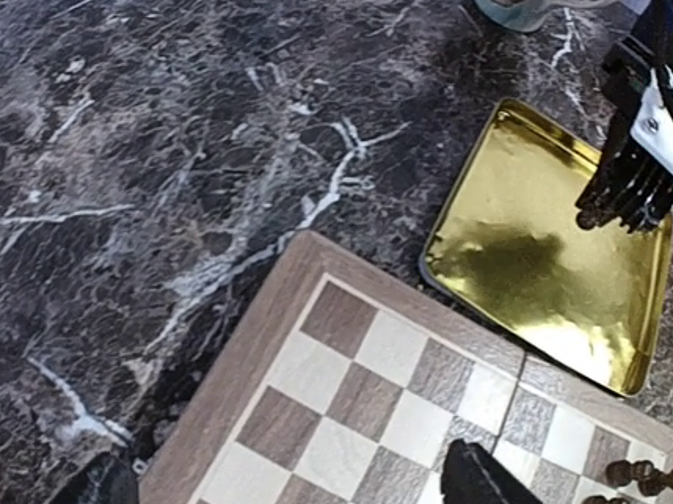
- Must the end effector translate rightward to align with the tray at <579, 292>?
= yes
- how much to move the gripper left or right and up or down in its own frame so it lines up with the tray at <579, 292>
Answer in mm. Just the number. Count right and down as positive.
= 194, 100
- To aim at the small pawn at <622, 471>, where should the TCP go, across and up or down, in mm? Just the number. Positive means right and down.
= 182, 141
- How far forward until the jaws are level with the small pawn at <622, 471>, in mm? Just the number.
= 81
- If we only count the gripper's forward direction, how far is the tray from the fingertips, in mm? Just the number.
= 197
